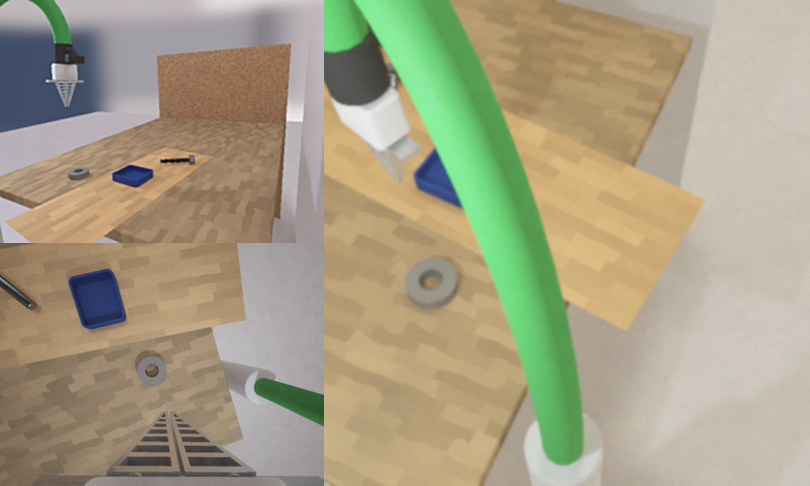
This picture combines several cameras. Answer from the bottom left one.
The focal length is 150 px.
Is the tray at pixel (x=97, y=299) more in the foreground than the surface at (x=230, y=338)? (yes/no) yes
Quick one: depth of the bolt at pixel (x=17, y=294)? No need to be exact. roughly 12 in
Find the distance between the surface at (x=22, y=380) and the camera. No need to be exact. roughly 14 in
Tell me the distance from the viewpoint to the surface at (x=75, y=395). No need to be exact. roughly 14 in
